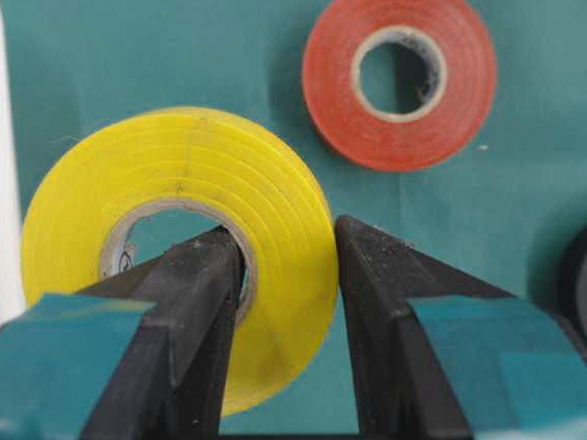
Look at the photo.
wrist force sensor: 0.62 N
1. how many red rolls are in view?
just one
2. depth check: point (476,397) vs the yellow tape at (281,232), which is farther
For point (476,397) versus the yellow tape at (281,232), the deeper object is the yellow tape at (281,232).
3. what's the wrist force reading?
0.62 N
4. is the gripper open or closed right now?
open, partway
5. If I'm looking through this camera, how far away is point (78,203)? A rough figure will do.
The depth at point (78,203) is 138mm.
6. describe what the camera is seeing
Two dark gripper fingers with teal patches are at a yellow roll of tape, with a smaller red roll nearby and a dark round object at the right edge, all over a teal surface.
